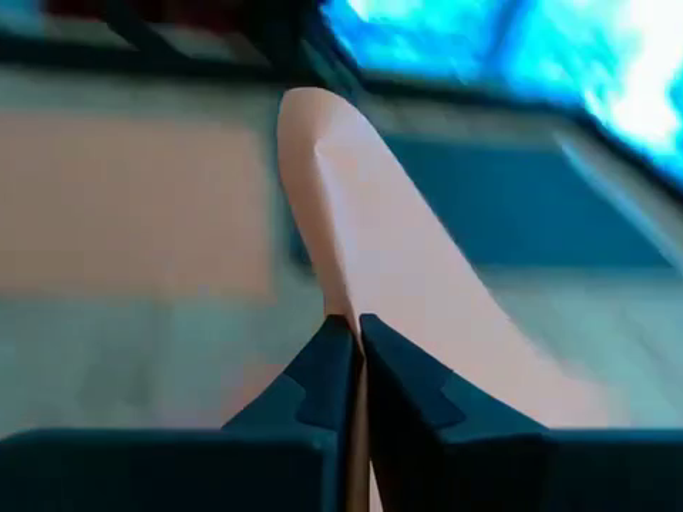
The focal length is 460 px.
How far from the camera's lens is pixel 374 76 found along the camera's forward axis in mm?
568

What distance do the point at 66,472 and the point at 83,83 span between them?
1.891 feet

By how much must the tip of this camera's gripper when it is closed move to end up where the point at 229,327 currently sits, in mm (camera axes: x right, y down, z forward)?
(-67, 22, 150)

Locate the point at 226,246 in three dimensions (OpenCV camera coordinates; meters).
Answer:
(-0.081, -0.006, 0.317)

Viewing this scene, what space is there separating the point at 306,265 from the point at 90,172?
0.198 meters

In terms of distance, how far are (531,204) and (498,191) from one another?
3.3 cm

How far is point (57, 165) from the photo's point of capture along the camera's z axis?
35.7cm

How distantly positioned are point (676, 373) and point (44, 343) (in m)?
0.376

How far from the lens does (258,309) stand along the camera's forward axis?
0.905ft

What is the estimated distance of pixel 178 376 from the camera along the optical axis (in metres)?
0.227

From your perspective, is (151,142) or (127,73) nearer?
(151,142)

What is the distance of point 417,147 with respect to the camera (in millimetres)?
512

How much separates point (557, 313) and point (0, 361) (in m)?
0.338

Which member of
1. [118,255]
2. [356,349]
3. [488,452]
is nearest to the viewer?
[488,452]

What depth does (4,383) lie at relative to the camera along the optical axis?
0.667ft

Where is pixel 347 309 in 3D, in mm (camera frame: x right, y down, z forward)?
(1, 13, 110)

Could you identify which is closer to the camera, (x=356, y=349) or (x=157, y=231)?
(x=356, y=349)

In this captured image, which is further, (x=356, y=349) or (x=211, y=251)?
(x=211, y=251)

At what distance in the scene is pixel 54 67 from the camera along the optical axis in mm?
506

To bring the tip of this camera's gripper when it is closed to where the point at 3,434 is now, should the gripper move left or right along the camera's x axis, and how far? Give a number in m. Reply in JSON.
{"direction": "left", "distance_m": 0.148}

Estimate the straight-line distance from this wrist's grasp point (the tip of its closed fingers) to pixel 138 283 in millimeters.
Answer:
206

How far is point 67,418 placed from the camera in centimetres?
19.7

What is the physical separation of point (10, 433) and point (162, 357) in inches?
2.83

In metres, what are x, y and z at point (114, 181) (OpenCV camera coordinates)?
(-0.182, -0.060, 0.356)

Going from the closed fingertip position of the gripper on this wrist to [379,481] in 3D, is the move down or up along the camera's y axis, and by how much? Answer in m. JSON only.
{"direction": "down", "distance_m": 0.021}

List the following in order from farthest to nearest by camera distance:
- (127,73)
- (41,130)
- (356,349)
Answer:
(127,73) > (41,130) > (356,349)

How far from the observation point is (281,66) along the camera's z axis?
0.524 m
